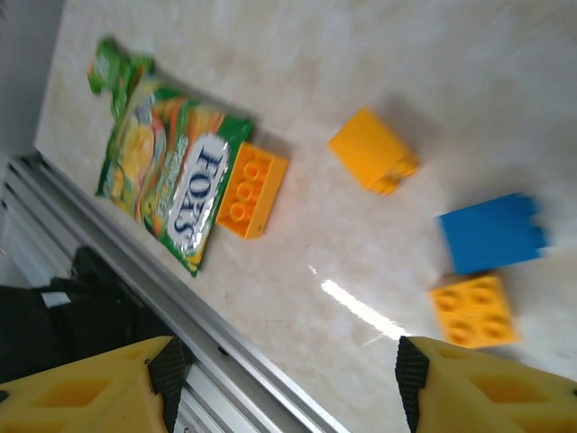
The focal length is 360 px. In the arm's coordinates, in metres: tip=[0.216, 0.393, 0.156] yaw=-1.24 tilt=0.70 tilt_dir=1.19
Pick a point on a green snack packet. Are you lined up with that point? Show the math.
Green snack packet: pixel (171, 180)
Going straight down, the gripper lands at: (417, 272)
Offset right in the image ≈ -0.189 m
Offset up in the image ≈ 0.064 m
Image right, in the arm's axes = (cos(yaw), sin(yaw)) = (cos(-1.24), sin(-1.24)) = (0.325, -0.946)
Image up, in the arm's axes = (-sin(yaw), cos(yaw)) = (0.946, 0.325)
Move = offset right · image right + offset up · image up = -0.189 · (0.325, -0.946) + 0.064 · (0.946, 0.325) = (-0.001, 0.200) m
Target = tip + move = (0.216, 0.393) + (-0.001, 0.200) = (0.215, 0.593) m
Distance to move = √((-0.001)² + 0.200²) = 0.200 m
Lined up (within 0.02 m)? 0.200 ≥ 0.02, so no
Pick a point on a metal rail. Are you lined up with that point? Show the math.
Metal rail: pixel (180, 307)
Going straight down, the gripper lands at: (417, 272)
Offset right in the image ≈ -0.221 m
Offset up in the image ≈ -0.053 m
Image right, in the arm's axes = (cos(yaw), sin(yaw)) = (cos(-1.24), sin(-1.24)) = (0.325, -0.946)
Image up, in the arm's axes = (-sin(yaw), cos(yaw)) = (0.946, 0.325)
Move = offset right · image right + offset up · image up = -0.221 · (0.325, -0.946) + (-0.053) · (0.946, 0.325) = (-0.122, 0.192) m
Target = tip + move = (0.216, 0.393) + (-0.122, 0.192) = (0.094, 0.585) m
Distance to move = √((-0.122)² + 0.192²) = 0.227 m
Lined up (within 0.02 m)? 0.227 ≥ 0.02, so no
